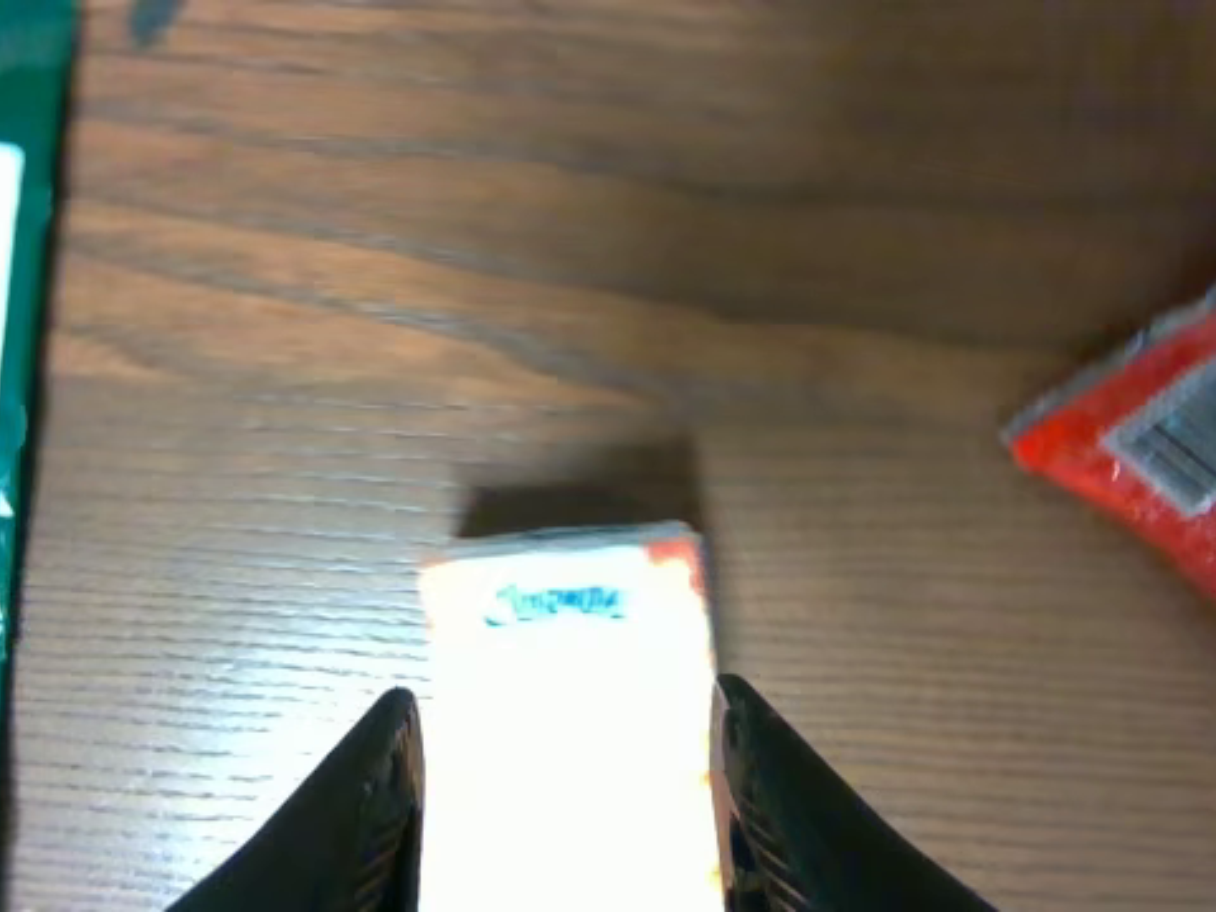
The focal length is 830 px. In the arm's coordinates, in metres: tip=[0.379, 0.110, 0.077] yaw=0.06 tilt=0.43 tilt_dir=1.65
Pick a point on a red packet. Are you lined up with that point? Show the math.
Red packet: pixel (1202, 434)
Spot straight below the gripper: (552, 656)
Offset right in the image ≈ 0.124 m
Offset up in the image ≈ 0.040 m
Image right, in the arm's axes = (cos(yaw), sin(yaw)) = (cos(0.06), sin(0.06)) = (0.998, 0.060)
Image up, in the arm's axes = (-sin(yaw), cos(yaw)) = (-0.060, 0.998)
Move = offset right × image right + offset up × image up = 0.124 × (0.998, 0.060) + 0.040 × (-0.060, 0.998) = (0.121, 0.047) m
Goal = tip + move = (0.379, 0.110) + (0.121, 0.047) = (0.500, 0.157) m
Length of the move = √(0.121² + 0.047²) = 0.130 m
Lined up (within 0.02 m)? 0.130 ≥ 0.02, so no
